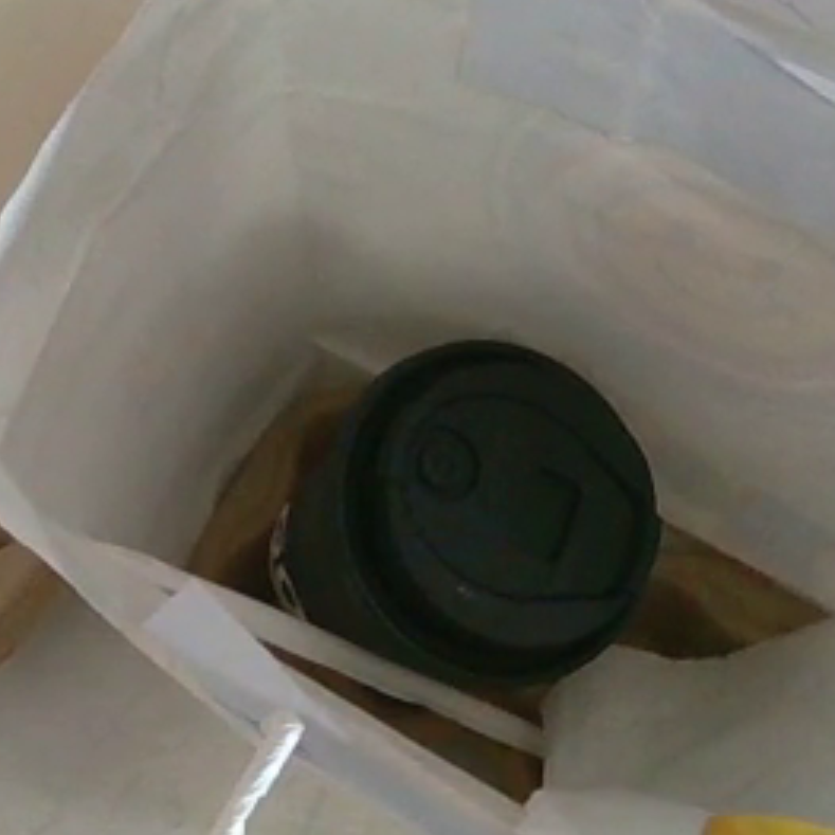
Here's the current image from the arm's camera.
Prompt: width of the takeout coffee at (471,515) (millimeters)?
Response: Best guess: 85 millimeters.

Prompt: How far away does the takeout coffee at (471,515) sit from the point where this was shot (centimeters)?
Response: It's about 30.0 centimeters away.

